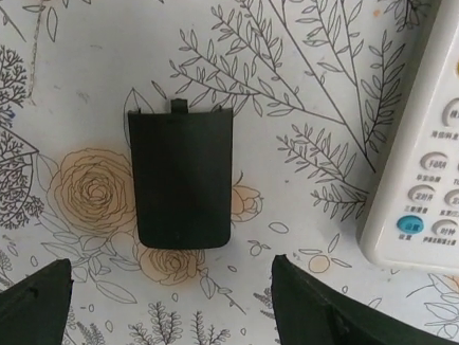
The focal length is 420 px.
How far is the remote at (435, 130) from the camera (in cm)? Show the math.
Actual span ≈ 9.0 cm
Edges: (435, 5), (435, 272)
Span in the image = 272 − 5 = 267 px
Depth = focal length × actual span ÷ span in the image = 420 × 9.0 ÷ 267 = 14.2 cm
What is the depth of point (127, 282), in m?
0.188
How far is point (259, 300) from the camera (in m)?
0.189
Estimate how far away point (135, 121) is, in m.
0.152
